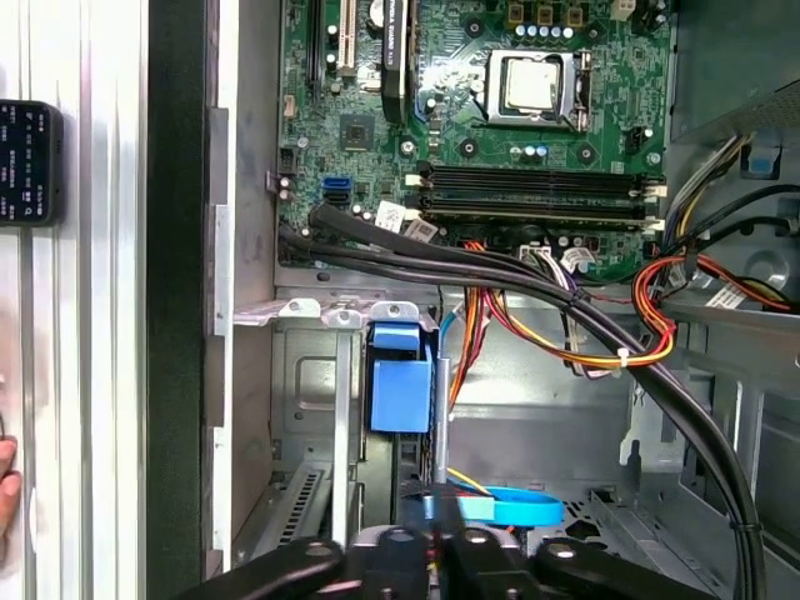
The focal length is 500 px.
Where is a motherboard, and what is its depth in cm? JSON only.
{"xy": [498, 124], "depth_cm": 30.9}
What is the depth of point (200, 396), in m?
0.16
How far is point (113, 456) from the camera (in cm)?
34.1
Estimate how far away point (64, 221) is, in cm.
33.0
